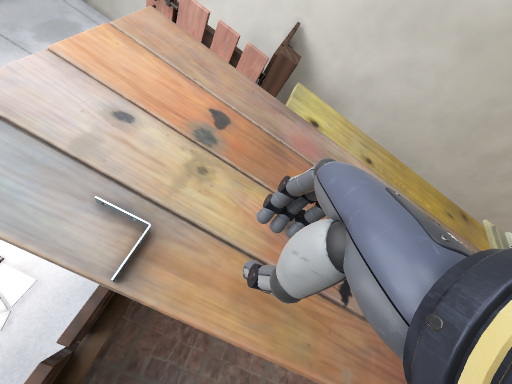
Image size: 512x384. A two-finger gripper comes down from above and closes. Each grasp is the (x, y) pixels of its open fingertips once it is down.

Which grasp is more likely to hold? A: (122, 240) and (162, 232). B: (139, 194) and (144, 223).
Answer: A

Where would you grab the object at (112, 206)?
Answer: [[89, 197], [146, 250]]

